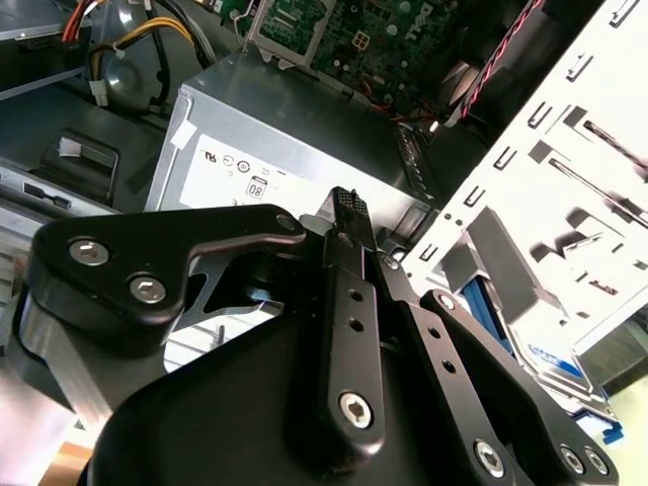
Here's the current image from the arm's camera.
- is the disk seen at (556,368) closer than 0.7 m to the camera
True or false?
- true
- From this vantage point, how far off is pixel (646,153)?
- Estimated at 0.349 m.
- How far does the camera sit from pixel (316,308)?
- Estimated at 0.095 m.
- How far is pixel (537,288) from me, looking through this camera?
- About 0.278 m from the camera.
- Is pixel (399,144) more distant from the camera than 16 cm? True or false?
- true
